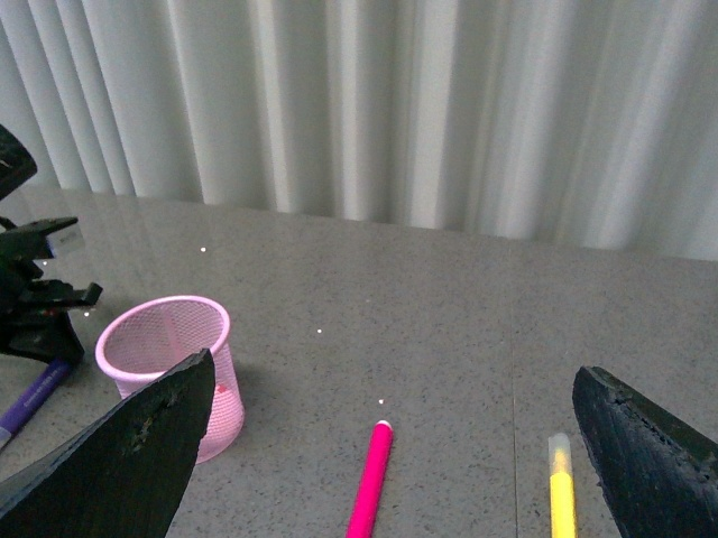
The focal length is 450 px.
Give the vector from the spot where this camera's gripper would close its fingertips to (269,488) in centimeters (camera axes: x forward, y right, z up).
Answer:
(21.5, -7.1, -12.9)

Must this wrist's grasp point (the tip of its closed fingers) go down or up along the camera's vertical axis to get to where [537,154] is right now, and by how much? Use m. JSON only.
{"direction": "up", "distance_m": 0.183}

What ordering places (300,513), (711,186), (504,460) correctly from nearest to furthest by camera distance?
(300,513)
(504,460)
(711,186)

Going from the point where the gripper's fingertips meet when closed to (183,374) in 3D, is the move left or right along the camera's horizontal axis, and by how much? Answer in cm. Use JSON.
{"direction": "left", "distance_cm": 4.2}

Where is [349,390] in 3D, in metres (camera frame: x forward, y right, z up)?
(0.395, -0.008, -0.103)

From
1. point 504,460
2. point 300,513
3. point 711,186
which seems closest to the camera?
point 300,513

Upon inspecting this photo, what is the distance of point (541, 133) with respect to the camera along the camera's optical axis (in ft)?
1.904

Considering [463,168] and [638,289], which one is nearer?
[638,289]

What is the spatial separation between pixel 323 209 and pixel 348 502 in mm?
519

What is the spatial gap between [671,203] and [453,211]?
0.287 meters

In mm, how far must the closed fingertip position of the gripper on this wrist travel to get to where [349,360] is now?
333

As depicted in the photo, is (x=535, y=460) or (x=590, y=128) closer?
(x=535, y=460)

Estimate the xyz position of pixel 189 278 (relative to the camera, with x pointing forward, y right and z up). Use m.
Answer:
(0.553, -0.211, -0.005)

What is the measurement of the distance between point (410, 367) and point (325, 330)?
0.099m

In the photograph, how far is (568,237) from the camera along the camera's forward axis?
2.152ft

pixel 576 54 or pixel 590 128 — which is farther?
pixel 590 128

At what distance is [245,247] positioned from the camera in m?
0.625

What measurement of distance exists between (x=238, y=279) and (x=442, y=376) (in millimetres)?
279

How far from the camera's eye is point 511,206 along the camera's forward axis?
0.640 metres

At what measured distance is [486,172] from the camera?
64.4 cm

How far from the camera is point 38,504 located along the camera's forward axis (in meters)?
0.059

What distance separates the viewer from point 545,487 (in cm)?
31.6

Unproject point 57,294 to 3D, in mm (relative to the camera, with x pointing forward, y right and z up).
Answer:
(385, -262, -17)

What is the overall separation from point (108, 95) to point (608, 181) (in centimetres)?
75.5

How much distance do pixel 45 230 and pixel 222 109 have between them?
0.373 metres

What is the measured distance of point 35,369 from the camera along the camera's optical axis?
420 millimetres

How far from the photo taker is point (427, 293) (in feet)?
1.724
